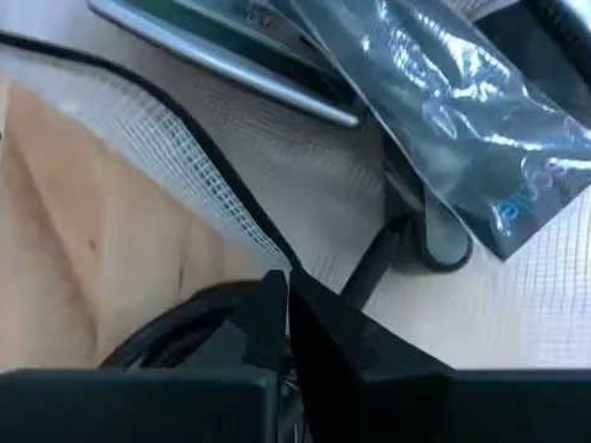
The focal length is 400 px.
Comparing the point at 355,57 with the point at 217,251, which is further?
the point at 217,251

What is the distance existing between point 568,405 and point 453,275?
16.6 centimetres

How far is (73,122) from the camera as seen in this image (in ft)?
0.577

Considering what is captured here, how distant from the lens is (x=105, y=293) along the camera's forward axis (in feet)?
0.537

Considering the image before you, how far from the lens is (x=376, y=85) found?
132mm

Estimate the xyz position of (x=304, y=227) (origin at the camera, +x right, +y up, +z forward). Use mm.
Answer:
(4, -3, 186)

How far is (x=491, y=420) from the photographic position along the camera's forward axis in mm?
37

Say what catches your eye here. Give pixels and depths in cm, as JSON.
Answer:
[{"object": "grey foil packet", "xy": [472, 117], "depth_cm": 13.4}]

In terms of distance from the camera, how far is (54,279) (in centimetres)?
16.0

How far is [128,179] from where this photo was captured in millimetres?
176

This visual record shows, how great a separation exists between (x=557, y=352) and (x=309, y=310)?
172 mm

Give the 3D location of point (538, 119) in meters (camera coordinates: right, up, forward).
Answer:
(0.078, 0.033, 0.135)

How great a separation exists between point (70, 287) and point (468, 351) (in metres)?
0.179

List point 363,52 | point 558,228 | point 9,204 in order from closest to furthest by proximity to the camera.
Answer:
point 363,52 < point 9,204 < point 558,228

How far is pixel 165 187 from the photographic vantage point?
0.176 m

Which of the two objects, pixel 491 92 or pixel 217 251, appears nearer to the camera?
pixel 491 92

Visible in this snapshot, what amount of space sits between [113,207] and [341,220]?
0.104 meters

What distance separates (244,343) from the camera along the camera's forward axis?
64 mm
